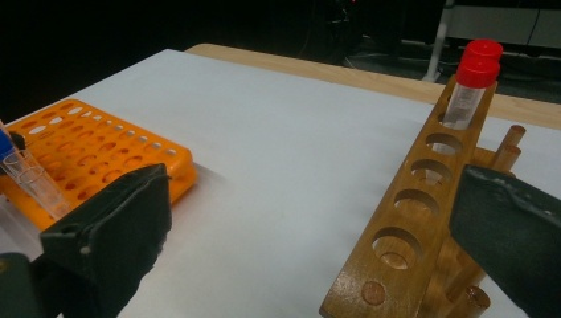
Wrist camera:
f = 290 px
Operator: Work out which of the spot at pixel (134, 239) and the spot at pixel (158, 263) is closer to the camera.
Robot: spot at pixel (134, 239)
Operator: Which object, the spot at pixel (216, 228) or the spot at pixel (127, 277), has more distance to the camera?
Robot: spot at pixel (216, 228)
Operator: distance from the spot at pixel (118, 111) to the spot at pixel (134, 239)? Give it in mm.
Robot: 442
